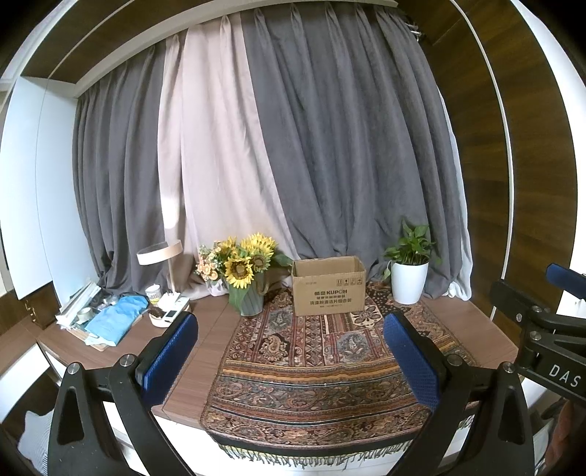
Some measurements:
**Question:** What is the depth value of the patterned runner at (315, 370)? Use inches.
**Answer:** That's 18.9in.

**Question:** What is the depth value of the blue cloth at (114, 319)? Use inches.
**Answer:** That's 25.8in.

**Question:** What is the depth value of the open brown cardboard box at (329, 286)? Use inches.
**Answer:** That's 26.6in.

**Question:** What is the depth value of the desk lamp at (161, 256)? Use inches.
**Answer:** That's 25.2in.

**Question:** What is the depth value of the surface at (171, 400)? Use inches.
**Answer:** That's 15.1in.

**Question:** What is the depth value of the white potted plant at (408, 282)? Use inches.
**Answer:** That's 26.2in.

